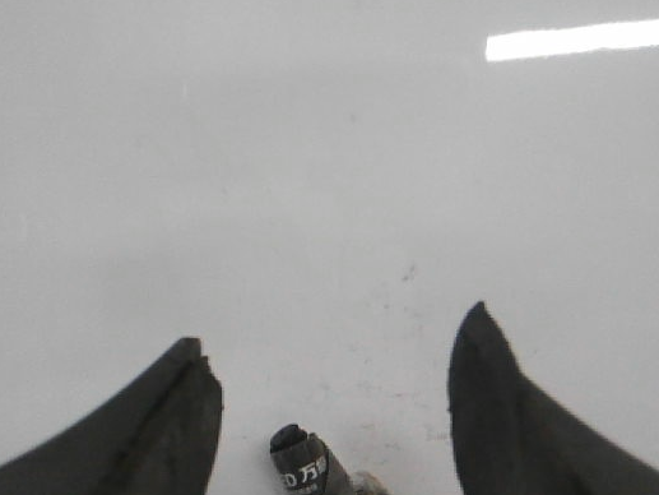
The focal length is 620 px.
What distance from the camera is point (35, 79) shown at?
233mm

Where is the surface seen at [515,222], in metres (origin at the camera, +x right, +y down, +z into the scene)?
(0.066, -0.009, 0.223)

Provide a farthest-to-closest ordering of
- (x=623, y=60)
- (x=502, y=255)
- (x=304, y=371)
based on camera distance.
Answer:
(x=304, y=371)
(x=502, y=255)
(x=623, y=60)

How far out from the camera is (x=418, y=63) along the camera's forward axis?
0.212m

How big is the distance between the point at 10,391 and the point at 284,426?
12.0cm

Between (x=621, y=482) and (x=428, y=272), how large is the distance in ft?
0.537

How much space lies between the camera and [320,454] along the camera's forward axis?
23.6cm

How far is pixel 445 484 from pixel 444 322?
0.232ft

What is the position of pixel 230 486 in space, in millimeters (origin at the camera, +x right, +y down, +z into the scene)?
(-43, 103, 272)

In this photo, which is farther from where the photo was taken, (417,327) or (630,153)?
(417,327)

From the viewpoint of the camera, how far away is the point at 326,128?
0.731 feet

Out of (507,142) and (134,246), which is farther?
(134,246)

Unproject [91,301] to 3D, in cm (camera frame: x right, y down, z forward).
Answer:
(-9.7, 2.2, 25.6)

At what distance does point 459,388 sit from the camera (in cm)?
11.4

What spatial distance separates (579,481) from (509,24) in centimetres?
16.9

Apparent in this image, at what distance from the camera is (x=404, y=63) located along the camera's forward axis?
21.3 cm

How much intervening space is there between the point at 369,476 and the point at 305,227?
108 millimetres

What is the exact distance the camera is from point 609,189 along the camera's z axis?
21.5 cm

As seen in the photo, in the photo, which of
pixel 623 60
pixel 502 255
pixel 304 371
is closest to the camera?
pixel 623 60

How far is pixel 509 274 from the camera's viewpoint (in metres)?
0.229

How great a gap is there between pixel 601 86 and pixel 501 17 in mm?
40

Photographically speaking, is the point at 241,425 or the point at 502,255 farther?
the point at 241,425

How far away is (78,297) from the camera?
25.6 centimetres
